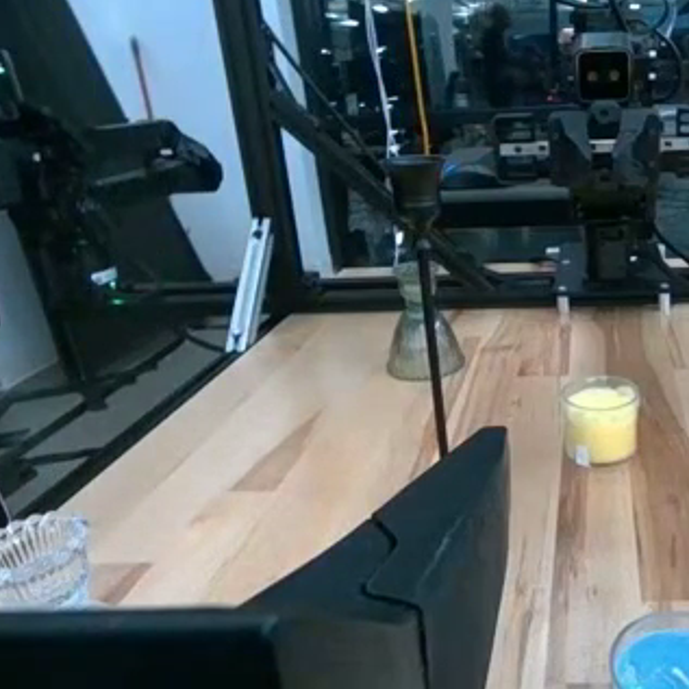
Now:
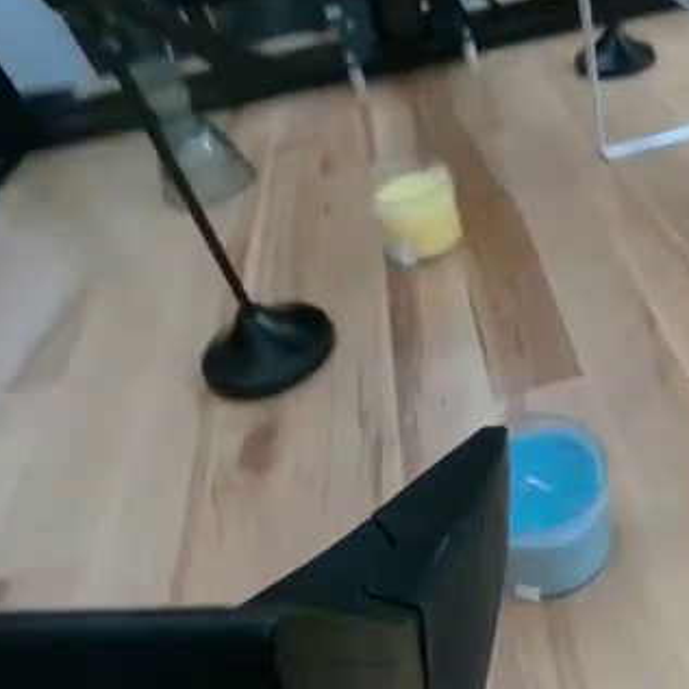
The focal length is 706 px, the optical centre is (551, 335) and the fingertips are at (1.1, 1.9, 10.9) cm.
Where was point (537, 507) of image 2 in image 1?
out of view
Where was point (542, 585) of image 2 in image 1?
out of view
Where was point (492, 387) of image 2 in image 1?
[642, 587]
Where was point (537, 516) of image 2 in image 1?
out of view
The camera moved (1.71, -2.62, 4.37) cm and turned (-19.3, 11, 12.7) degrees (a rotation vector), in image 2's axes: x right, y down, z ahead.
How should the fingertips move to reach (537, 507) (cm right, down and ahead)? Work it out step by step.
Same point in image 1: out of view, so can't triangulate
Depth: about 24.5 cm
Right of the camera = (x - centre x) * depth / focal length = (537 - 551) * 24.5 / 706 = -0.5 cm
Down from the camera = (y - centre y) * depth / focal length = (507 - 335) * 24.5 / 706 = 6.0 cm
Offset = (right, down, depth) - fingertips = (-0.5, 6.0, 24.5) - (1.1, 1.9, 10.9) = (-1.6, 4.1, 13.6) cm
Between the fingers? no
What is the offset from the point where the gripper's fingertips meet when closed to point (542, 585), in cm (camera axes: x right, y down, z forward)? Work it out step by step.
Same point in image 1: out of view, so can't triangulate
Depth: about 24.9 cm
Right of the camera = (x - centre x) * depth / focal length = (542 - 551) * 24.9 / 706 = -0.3 cm
Down from the camera = (y - centre y) * depth / focal length = (585 - 335) * 24.9 / 706 = 8.8 cm
Offset = (right, down, depth) - fingertips = (-0.3, 8.8, 24.9) - (1.1, 1.9, 10.9) = (-1.4, 6.9, 14.0) cm
Between the fingers? no
